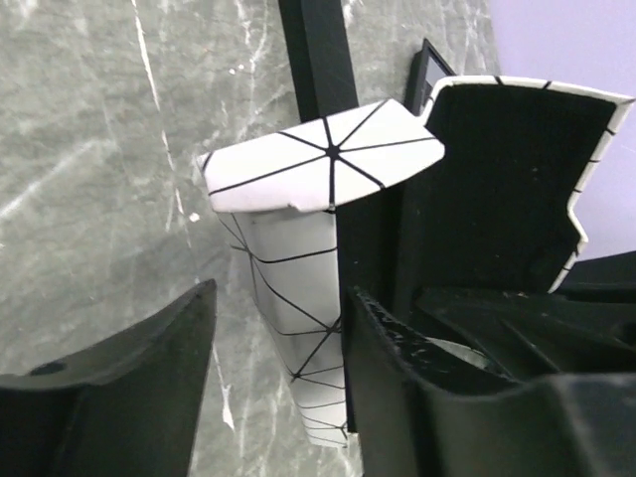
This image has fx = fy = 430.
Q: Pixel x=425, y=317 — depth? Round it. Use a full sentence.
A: Measured from the camera, pixel x=425, y=317 is 8 inches away.
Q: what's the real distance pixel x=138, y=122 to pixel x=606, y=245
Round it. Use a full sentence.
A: A string stretched from pixel x=138, y=122 to pixel x=606, y=245 would measure 27 inches.
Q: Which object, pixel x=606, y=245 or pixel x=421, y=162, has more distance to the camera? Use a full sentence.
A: Comparing pixel x=421, y=162 and pixel x=606, y=245, the more distant object is pixel x=606, y=245.
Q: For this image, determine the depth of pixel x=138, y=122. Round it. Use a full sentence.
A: The z-distance from the camera to pixel x=138, y=122 is 11 inches.
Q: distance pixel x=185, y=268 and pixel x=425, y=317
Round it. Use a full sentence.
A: Between pixel x=185, y=268 and pixel x=425, y=317, the distance is 6 inches.
